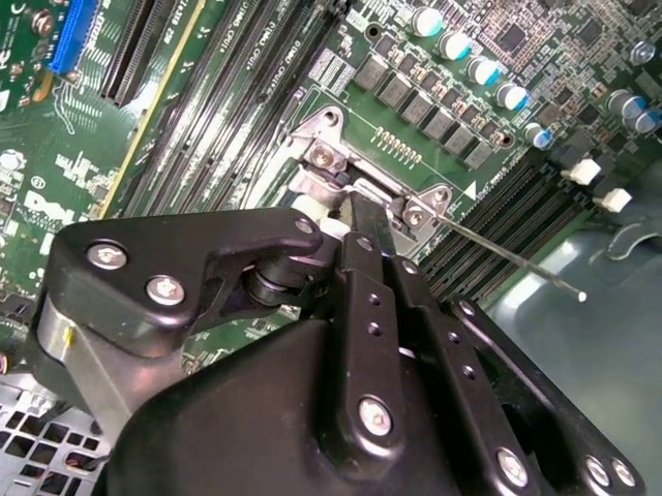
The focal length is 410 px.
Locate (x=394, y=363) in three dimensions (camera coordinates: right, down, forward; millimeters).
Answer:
(12, 23, 79)

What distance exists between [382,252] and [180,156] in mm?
87

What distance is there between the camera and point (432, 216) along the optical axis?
173 mm

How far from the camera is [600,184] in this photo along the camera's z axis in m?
0.153

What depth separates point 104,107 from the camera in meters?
0.150

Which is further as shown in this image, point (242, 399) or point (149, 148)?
point (149, 148)

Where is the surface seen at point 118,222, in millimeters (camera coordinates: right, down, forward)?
(-42, -4, 82)

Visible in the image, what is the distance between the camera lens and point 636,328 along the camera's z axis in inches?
5.78

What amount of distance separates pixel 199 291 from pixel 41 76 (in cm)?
10.9

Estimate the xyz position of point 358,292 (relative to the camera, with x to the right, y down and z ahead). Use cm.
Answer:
(0.7, 1.1, 9.5)

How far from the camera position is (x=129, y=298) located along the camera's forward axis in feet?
0.221

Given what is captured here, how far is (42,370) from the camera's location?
0.078 metres

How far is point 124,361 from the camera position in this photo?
0.225ft

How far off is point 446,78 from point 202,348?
6.84 inches

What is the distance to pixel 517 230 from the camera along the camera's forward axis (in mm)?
181

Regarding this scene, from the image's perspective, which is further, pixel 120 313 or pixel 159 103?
pixel 159 103

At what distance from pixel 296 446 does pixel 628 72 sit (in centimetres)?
17.2

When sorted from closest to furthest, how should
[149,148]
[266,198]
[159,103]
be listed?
[159,103] < [149,148] < [266,198]

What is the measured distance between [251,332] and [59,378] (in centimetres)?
13.6

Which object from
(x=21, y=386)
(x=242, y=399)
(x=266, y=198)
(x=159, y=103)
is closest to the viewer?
(x=242, y=399)

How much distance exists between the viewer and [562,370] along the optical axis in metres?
0.163

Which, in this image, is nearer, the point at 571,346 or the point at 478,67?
the point at 478,67

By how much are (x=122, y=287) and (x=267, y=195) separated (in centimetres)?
10.4
